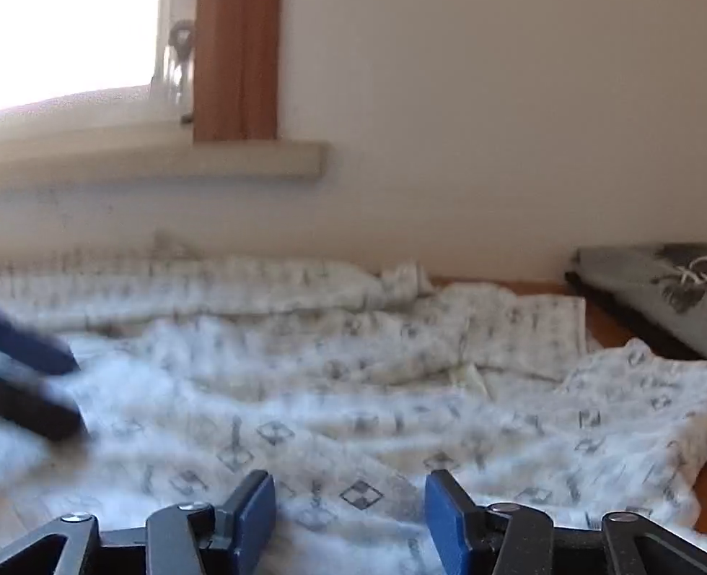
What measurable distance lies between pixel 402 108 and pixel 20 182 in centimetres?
31.6

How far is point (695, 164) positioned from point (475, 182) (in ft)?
0.745

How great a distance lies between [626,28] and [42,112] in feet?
1.806

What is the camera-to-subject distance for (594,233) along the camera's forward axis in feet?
1.466

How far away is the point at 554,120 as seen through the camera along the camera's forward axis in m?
0.418

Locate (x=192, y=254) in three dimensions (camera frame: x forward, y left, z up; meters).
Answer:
(0.410, 0.126, 0.028)

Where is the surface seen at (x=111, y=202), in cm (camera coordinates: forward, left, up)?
(39.4, 19.1, 7.2)

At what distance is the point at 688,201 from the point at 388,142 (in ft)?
0.957

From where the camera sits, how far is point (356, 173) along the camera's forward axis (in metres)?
0.414

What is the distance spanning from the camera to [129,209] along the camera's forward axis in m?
0.397

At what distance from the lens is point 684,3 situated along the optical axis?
0.394 meters

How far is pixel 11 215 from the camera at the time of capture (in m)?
0.387

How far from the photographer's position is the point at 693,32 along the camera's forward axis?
0.399 m

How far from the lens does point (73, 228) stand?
1.293ft

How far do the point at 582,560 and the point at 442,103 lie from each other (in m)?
0.382

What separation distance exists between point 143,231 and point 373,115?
200 millimetres

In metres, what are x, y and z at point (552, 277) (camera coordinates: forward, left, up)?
(0.451, -0.174, 0.012)

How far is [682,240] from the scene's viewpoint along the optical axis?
0.444 meters
